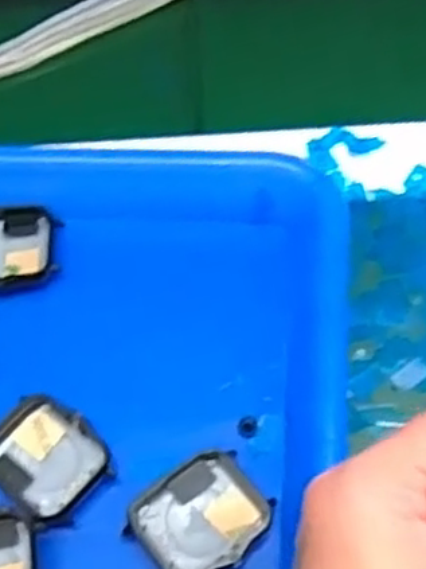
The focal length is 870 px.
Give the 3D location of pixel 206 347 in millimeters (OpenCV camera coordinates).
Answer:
(-3, 25, 343)

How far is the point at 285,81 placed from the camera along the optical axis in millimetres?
1200

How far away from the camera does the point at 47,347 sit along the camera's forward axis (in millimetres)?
343

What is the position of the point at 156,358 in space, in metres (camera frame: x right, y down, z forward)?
(-0.022, 0.029, 0.344)

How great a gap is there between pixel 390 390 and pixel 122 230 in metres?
0.13

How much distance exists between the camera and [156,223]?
0.36 m

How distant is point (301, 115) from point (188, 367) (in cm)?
90.8

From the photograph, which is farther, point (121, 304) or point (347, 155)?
point (347, 155)

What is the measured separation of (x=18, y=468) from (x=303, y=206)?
150mm

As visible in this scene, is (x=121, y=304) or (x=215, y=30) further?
(x=215, y=30)

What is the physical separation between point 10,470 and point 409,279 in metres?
0.17

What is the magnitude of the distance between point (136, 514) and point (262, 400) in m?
0.07

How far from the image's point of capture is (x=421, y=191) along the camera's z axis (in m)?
0.38

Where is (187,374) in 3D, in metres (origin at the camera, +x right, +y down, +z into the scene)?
(-0.010, 0.035, 0.339)

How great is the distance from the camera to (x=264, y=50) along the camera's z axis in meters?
1.19

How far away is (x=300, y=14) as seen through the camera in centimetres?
116.0

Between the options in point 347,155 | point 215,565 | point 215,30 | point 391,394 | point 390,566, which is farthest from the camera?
point 215,30

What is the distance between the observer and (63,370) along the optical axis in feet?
1.11

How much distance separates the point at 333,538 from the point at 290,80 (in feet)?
3.44

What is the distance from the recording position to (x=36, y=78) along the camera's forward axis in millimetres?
447

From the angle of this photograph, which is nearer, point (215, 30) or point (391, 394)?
point (391, 394)

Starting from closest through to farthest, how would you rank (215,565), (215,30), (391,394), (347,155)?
1. (215,565)
2. (391,394)
3. (347,155)
4. (215,30)

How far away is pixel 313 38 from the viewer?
45.83 inches
